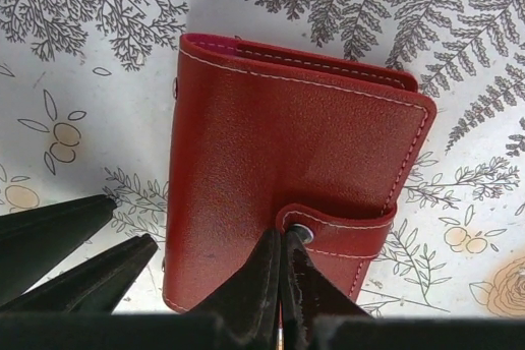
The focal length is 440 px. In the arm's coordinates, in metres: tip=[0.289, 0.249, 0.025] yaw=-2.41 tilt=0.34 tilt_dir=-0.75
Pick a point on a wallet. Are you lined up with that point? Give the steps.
Wallet: at (302, 125)
Going straight down, the gripper lands at: (283, 205)
Offset right in the image ~ 0.006 m
Offset up in the image ~ 0.041 m
Image right, in the arm's axes = (cos(yaw), sin(yaw)) = (cos(-2.41), sin(-2.41)) = (-0.744, -0.668)
Image up, in the arm's axes = (-sin(yaw), cos(yaw)) = (0.668, -0.744)
Move = offset right * image right + offset up * image up = 0.006 * (-0.744, -0.668) + 0.041 * (0.668, -0.744) = (0.023, -0.035) m
Goal = tip + move = (0.289, 0.249) + (0.023, -0.035) = (0.312, 0.214) m
Length of the move = sqrt(0.023**2 + (-0.035)**2) = 0.042 m
Lined up (within 0.02 m)? 0.042 >= 0.02, so no
